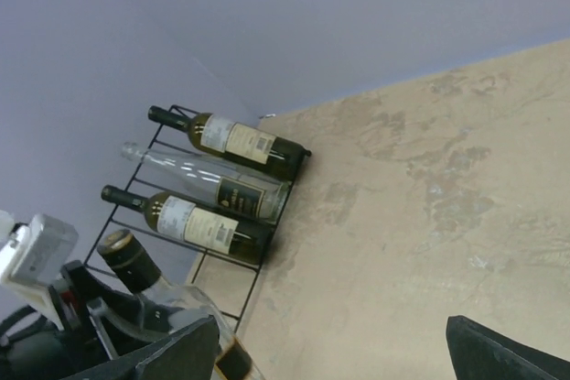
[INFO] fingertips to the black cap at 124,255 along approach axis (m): 0.13
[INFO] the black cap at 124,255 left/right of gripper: left
